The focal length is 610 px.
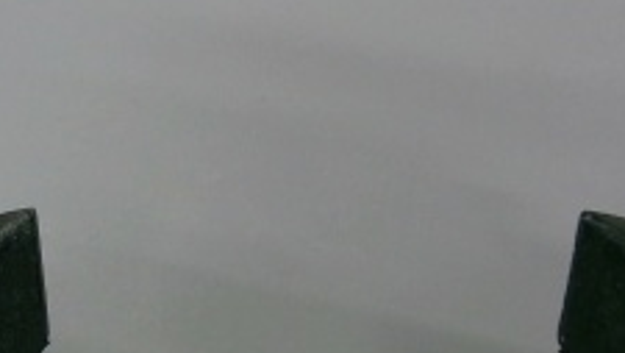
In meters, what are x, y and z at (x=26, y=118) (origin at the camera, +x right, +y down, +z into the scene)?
(-0.070, -0.014, 0.143)

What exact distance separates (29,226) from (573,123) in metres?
0.13

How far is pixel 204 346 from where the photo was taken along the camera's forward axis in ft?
0.39

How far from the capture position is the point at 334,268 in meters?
0.13

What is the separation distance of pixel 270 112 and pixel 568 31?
87 mm

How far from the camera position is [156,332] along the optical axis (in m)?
0.12

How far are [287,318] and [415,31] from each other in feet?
0.29

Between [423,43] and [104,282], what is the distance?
10.3 cm

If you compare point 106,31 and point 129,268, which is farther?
point 106,31

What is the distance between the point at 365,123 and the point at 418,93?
17 mm

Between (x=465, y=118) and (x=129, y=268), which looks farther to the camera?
(x=465, y=118)

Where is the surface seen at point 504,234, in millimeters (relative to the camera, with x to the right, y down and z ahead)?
(42, 13, 138)

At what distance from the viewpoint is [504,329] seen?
127 mm

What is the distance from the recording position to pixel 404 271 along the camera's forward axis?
0.13 metres

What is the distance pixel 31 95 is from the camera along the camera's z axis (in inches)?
5.75

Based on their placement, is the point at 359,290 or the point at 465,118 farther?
the point at 465,118

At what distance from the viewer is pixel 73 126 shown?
0.468 ft

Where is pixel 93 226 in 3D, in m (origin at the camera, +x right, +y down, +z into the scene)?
(-0.049, 0.011, 0.129)

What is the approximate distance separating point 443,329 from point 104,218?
0.08m

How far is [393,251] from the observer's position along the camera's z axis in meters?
0.13

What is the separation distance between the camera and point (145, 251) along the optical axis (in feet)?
0.42
